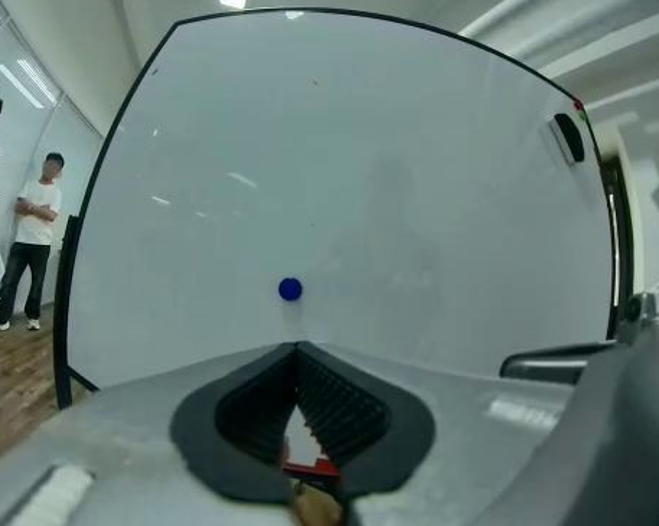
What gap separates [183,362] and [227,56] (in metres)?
0.554

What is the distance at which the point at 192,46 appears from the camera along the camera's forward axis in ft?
0.877

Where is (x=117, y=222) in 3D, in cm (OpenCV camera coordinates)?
(-35.4, -5.7, 25.7)

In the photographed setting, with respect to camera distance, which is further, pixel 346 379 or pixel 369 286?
pixel 369 286

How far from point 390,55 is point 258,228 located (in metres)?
0.404

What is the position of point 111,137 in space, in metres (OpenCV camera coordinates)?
(-0.427, -0.240, 0.252)

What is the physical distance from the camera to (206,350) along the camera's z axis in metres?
0.271

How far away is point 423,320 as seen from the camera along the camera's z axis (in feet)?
0.967

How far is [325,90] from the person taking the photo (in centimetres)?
28.9

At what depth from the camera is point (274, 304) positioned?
0.918 ft

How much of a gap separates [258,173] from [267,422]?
28.7 centimetres

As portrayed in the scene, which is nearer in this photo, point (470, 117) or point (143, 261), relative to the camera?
point (143, 261)

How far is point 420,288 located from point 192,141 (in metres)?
0.411

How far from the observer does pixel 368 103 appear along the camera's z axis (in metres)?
0.293

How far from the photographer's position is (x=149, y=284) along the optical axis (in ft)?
0.862

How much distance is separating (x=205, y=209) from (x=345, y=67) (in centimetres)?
34.4

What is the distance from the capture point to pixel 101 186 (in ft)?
0.824

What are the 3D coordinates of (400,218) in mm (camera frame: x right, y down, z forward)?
(98, -59, 294)

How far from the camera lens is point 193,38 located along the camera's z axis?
267 mm

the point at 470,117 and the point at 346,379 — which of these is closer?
the point at 346,379

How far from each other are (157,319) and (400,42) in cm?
66.9
